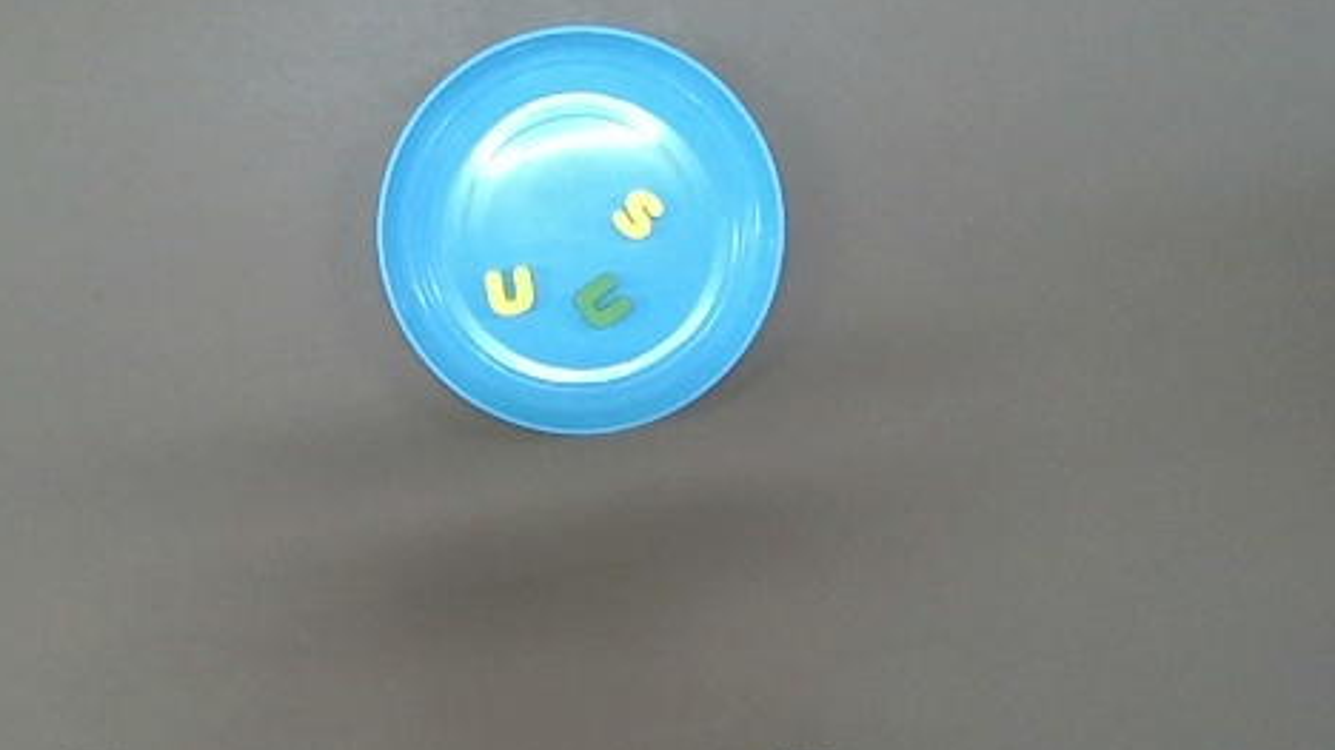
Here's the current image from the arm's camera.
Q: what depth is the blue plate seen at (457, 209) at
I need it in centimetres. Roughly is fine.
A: The blue plate seen at (457, 209) sits about 55 cm away.
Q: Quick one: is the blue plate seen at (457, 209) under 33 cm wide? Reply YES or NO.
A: YES
